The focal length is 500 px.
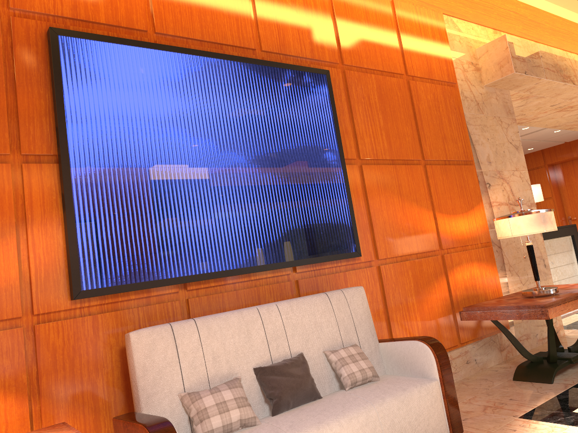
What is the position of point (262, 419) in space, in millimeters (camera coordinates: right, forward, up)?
(-136, 2530, -1128)

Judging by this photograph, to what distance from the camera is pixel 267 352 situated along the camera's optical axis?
2.75 meters

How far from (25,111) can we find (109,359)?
134 centimetres

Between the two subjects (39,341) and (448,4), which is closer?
(39,341)

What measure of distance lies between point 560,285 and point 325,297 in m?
2.62

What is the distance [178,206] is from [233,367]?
0.95 metres

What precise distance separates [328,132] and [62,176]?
6.25 ft

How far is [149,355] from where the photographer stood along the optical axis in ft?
7.92

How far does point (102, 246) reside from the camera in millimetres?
2602

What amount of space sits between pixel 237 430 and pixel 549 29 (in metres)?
6.56

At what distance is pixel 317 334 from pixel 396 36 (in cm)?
290

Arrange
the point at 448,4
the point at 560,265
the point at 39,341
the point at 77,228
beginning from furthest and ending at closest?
the point at 560,265, the point at 448,4, the point at 77,228, the point at 39,341

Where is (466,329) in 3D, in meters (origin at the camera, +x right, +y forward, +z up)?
(1.52, 4.28, -1.14)

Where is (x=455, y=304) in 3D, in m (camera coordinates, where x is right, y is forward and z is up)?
(1.42, 4.27, -0.92)

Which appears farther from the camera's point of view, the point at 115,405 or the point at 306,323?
the point at 306,323

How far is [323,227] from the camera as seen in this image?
11.5ft

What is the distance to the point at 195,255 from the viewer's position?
114 inches

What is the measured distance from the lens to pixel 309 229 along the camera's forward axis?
3435mm

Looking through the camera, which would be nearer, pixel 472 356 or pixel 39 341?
pixel 39 341

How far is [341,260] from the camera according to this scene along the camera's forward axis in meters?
3.62

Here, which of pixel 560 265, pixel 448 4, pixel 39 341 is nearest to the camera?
pixel 39 341

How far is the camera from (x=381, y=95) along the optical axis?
428cm

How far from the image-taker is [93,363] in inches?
98.7
